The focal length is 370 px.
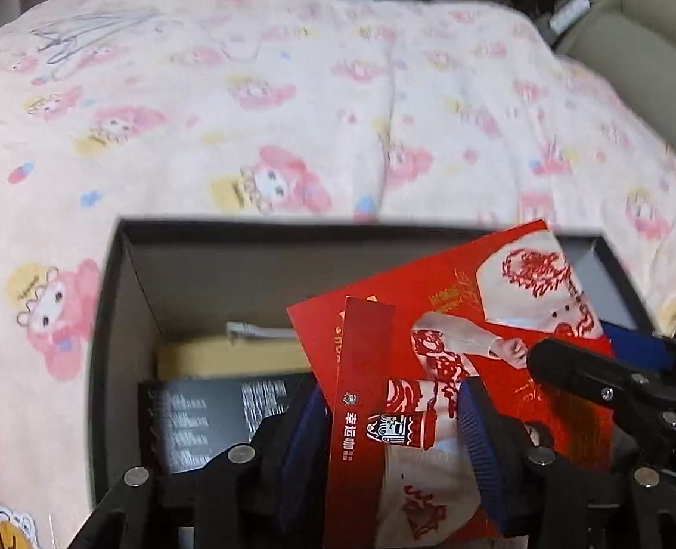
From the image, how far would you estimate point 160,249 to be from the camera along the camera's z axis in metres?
0.147

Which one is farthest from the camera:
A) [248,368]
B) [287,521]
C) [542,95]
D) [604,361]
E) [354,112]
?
[542,95]

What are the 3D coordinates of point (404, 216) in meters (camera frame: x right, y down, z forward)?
(0.057, -0.051, 0.312)

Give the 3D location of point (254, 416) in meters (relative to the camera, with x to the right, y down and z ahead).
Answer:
(-0.040, 0.064, 0.155)

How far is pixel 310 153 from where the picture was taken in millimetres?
334

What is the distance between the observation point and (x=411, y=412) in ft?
0.371

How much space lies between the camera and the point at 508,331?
13.4cm

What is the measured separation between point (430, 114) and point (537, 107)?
0.809ft

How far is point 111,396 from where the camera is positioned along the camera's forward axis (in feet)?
0.361

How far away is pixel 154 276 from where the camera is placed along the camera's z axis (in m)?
0.159

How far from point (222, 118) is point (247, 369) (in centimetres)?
27.1

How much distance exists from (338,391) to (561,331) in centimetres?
10.2

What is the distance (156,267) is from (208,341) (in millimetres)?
59

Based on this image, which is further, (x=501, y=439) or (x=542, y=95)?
(x=542, y=95)

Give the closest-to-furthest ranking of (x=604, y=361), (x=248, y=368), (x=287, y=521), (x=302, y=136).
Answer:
(x=287, y=521), (x=604, y=361), (x=248, y=368), (x=302, y=136)

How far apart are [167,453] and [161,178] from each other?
22.7 cm

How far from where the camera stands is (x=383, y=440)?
10.9cm

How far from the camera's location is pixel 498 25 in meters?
0.688

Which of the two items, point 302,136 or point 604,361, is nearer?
point 604,361

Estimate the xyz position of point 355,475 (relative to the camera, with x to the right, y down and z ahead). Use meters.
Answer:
(0.004, 0.065, 0.106)

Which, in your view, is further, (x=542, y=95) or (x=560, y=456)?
(x=542, y=95)

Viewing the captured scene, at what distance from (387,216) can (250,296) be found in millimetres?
161

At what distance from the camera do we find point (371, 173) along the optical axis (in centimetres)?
32.9
